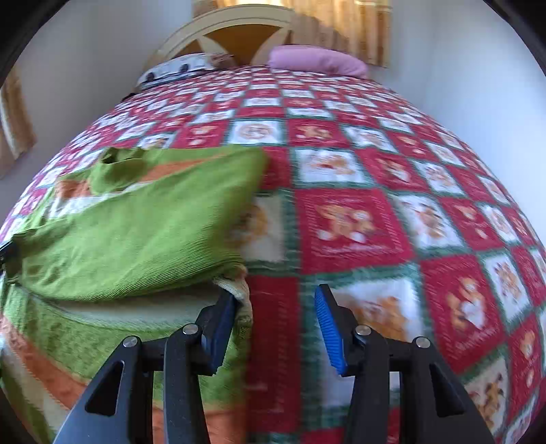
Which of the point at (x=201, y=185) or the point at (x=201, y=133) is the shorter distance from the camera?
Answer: the point at (x=201, y=185)
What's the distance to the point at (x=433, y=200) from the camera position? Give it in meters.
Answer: approx. 0.194 m
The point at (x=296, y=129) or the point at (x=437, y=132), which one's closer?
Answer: the point at (x=296, y=129)
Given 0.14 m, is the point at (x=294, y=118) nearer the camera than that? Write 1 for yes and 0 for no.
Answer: 0
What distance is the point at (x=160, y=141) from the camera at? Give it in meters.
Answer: approx. 0.290 m
